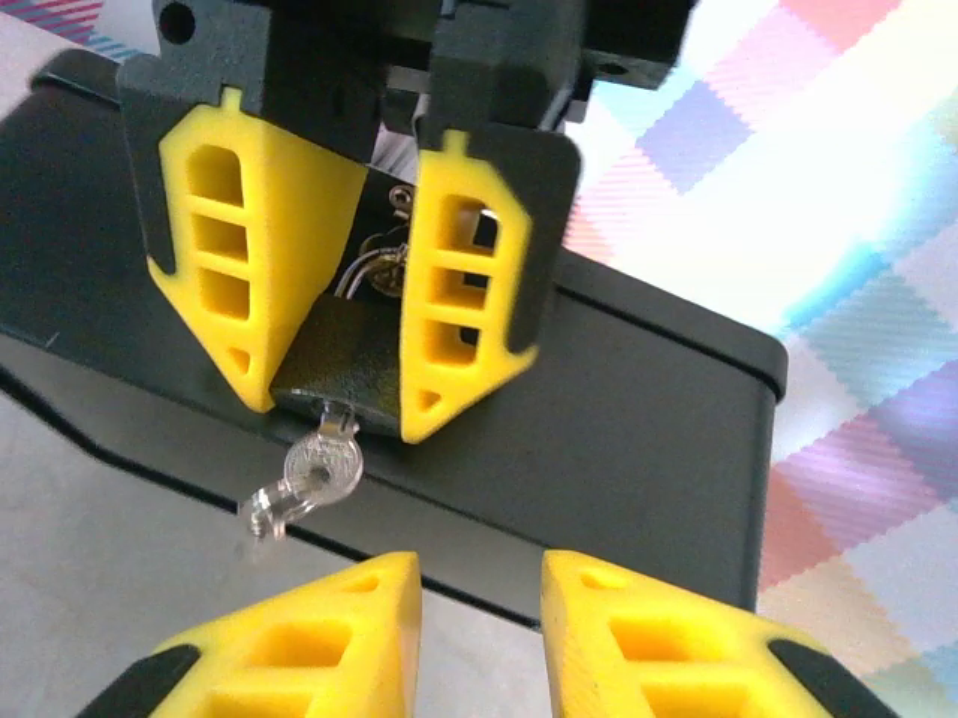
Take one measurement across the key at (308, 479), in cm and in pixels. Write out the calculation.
True size: about 1.4 cm
Opposite edges: (284, 459), (336, 502)
Size in pixels = sqrt((336 - 284)^2 + (502 - 459)^2) = 67 px
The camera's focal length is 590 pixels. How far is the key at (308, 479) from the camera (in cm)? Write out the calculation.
Depth = focal length * true size / size in pixels = 590 * 1.4 / 67 = 12.3 cm
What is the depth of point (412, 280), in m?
0.101
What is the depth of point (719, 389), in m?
0.166
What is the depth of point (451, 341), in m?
0.115
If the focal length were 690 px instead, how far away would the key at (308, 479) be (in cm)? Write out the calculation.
Depth = focal length * true size / size in pixels = 690 * 1.4 / 67 = 14.4 cm
